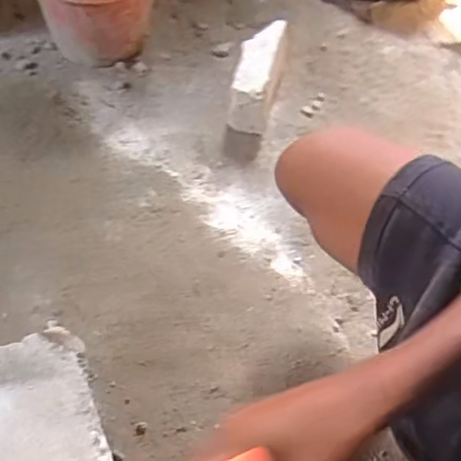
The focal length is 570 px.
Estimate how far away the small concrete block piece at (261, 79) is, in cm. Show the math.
Opposite edges: (276, 20), (245, 134)
Physical size ≈ 18.8 cm
Size in the image = √((276 - 245)² + (134 - 20)²) = 118 px
Distance = focal length × physical size / size in the image = 570 × 18.8 / 118 = 90.8 cm
